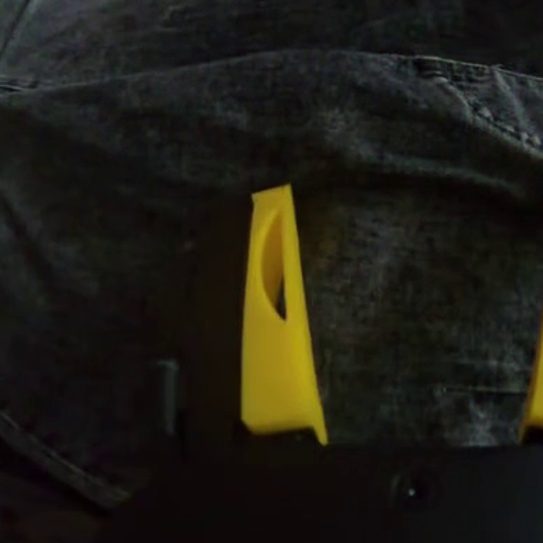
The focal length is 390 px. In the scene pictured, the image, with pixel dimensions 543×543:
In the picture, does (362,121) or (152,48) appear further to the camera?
(152,48)

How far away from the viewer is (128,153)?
0.834 ft

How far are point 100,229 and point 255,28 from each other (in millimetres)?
193

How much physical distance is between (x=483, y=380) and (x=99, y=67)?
1.332ft

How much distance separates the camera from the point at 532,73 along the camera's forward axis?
0.599 feet

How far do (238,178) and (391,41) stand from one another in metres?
0.14

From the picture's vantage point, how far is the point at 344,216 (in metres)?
0.20

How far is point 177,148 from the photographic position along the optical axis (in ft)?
0.78

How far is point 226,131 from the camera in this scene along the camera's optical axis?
22.0 centimetres

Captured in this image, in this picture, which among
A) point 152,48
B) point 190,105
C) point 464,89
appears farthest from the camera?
point 152,48

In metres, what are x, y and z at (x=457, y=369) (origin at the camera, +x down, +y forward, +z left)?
(0.051, 0.177, -0.086)

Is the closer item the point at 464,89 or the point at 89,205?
the point at 464,89

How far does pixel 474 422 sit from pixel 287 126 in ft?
0.58

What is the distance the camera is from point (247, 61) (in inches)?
8.72

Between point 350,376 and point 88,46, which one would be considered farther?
point 88,46

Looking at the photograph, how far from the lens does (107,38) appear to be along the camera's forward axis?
360 millimetres

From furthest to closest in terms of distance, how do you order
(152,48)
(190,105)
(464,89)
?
(152,48) > (190,105) > (464,89)

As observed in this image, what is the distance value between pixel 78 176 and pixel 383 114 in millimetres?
223

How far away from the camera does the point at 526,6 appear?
0.619 ft

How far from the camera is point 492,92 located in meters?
0.17

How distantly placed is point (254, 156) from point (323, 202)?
4.7cm

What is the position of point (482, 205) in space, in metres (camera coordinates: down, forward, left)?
(-0.032, 0.179, -0.106)

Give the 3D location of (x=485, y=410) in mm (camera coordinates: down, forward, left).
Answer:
(71, 168, -96)
